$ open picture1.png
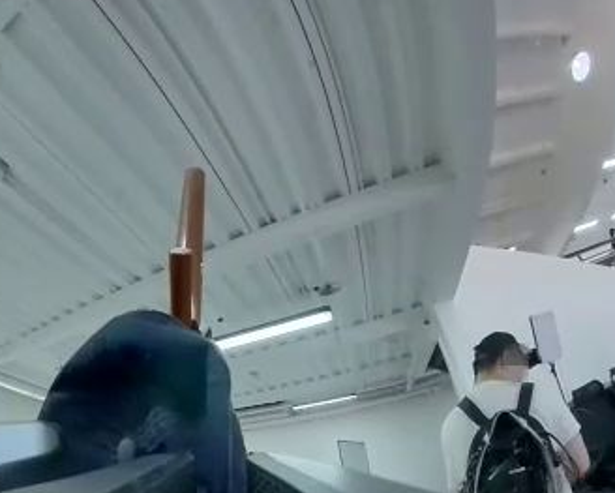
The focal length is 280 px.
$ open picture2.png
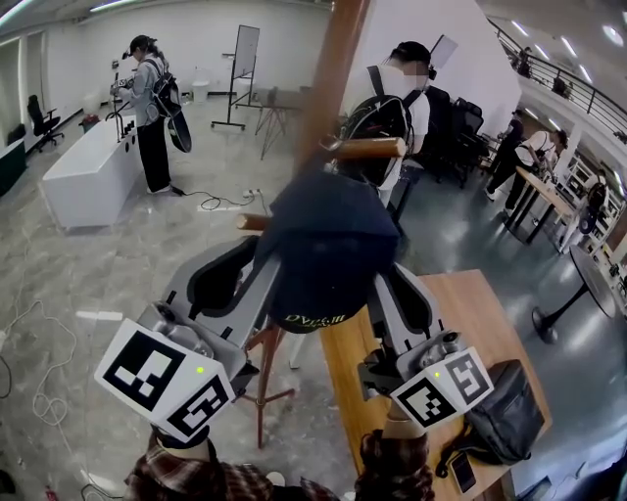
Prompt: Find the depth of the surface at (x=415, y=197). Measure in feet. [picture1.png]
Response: 6.6

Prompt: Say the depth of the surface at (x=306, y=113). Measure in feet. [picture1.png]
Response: 5.5

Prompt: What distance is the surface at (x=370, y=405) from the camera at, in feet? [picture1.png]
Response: 18.5

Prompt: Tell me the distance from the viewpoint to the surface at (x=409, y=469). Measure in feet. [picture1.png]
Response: 15.6

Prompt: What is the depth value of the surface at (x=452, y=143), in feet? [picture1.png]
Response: 6.1

